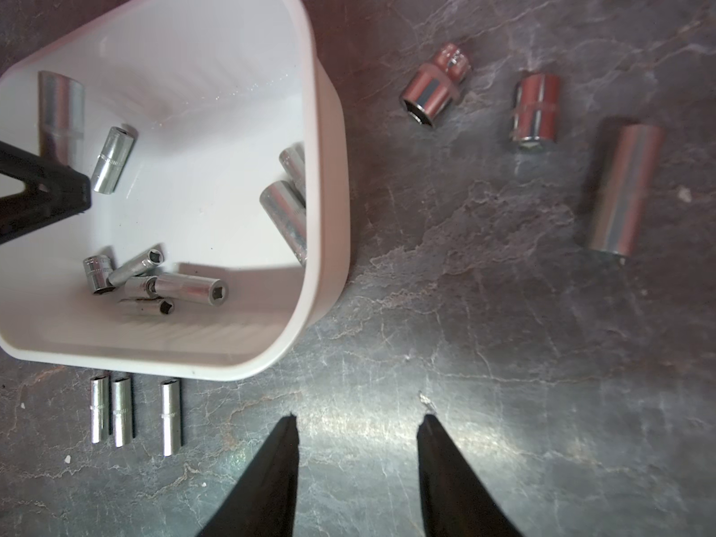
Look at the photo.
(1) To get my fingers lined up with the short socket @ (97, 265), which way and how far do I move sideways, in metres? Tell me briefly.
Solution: Estimate: 0.202 m to the left.
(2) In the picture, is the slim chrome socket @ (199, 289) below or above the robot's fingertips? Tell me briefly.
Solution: The slim chrome socket @ (199, 289) appears above the robot's fingertips in the picture.
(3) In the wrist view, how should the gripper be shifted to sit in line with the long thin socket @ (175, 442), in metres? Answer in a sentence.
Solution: Correction is 0.127 m to the left and 0.113 m down.
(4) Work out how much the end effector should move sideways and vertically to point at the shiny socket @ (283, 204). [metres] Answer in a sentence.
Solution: Slide 0.041 m to the left and 0.040 m up.
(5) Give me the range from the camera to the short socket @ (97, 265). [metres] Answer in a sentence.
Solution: It's about 0.236 m away.
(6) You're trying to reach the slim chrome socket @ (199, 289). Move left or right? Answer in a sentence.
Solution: It's left for the slim chrome socket @ (199, 289).
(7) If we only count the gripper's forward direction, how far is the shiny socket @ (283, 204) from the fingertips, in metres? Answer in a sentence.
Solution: I'd say 0.103 m.
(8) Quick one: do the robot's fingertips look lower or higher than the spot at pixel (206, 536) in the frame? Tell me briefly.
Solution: In the frame, the robot's fingertips appear higher than the spot at pixel (206, 536).
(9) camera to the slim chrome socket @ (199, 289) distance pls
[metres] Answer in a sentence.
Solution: It's 0.194 m away.
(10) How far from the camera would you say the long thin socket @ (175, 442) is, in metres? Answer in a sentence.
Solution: The camera is 0.214 m from the long thin socket @ (175, 442).
